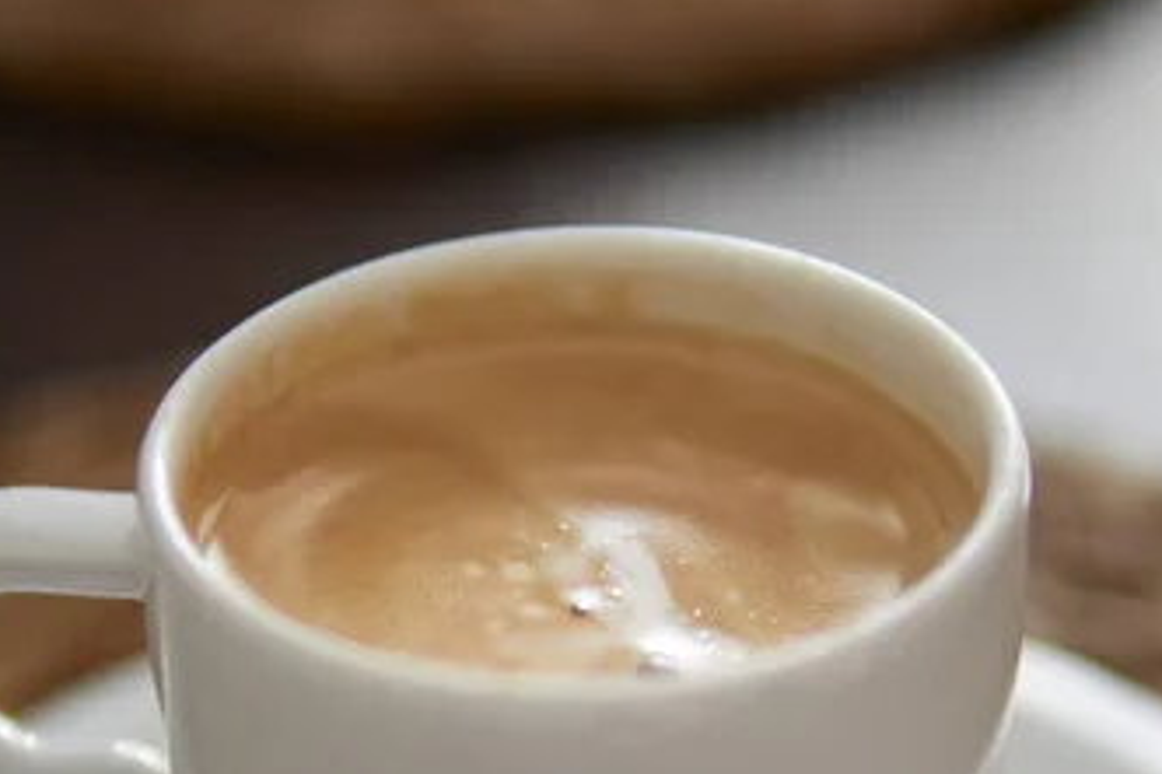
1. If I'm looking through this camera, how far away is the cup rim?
Seen from the camera, the cup rim lies at a depth of 26.4 centimetres.
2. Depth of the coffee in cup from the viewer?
The coffee in cup sits 30.5 centimetres from the camera.
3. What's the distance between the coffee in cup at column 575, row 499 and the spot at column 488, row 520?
The distance from the coffee in cup at column 575, row 499 to the spot at column 488, row 520 is 0.7 centimetres.
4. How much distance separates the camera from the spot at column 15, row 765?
Looking through the camera, the spot at column 15, row 765 is about 30.5 centimetres away.
